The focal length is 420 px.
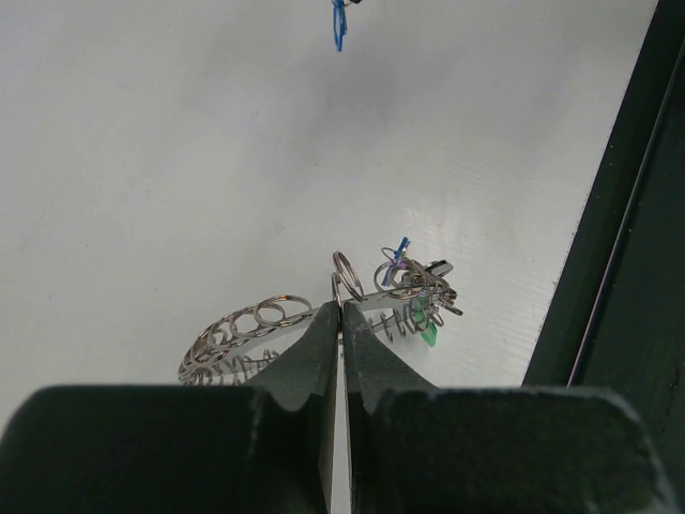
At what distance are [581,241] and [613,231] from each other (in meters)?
0.028

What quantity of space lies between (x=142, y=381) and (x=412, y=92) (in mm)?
343

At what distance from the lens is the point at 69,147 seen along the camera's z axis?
402 millimetres

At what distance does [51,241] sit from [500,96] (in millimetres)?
427

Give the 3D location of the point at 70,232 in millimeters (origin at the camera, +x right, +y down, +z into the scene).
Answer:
(-251, -28, 380)

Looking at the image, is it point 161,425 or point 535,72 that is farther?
point 535,72

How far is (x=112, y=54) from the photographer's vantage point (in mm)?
424

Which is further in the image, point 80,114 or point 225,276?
point 80,114

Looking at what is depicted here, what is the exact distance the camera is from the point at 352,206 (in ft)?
1.189

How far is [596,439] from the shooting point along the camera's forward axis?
0.031 metres

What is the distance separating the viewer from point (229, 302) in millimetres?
351

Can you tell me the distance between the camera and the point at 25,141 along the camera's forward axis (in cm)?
40.8

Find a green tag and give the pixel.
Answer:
(428, 333)

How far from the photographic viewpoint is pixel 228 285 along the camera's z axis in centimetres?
35.5

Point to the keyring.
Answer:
[237,333]

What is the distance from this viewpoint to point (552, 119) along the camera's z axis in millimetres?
365

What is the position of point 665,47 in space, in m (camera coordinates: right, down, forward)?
(0.287, -0.194, 0.373)

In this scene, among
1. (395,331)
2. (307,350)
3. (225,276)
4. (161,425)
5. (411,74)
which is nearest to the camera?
(161,425)

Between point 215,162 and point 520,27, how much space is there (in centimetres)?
31.0
